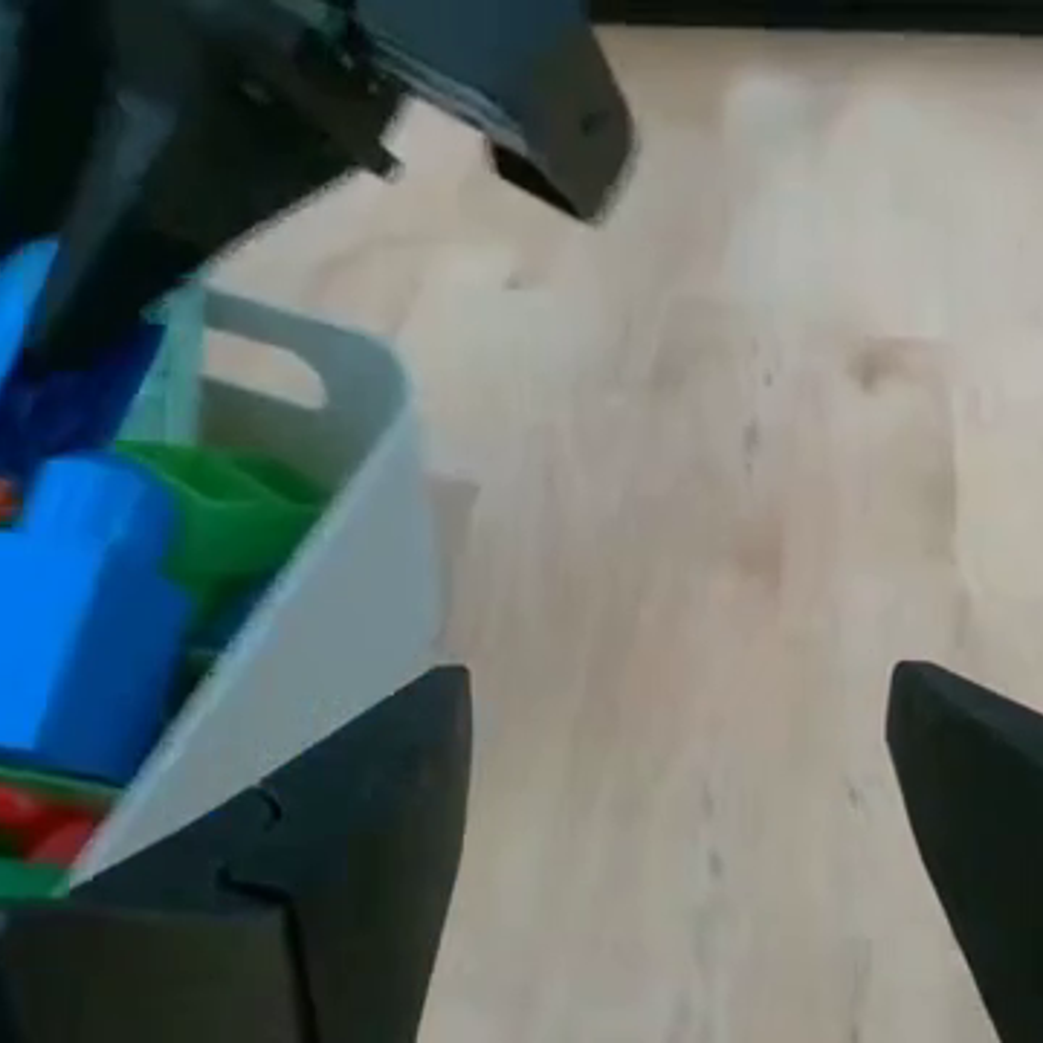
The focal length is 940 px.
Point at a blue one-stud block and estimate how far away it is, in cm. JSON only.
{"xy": [36, 679], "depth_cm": 16.0}
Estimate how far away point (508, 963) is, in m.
0.211
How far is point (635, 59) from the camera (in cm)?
43.6
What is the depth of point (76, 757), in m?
0.166
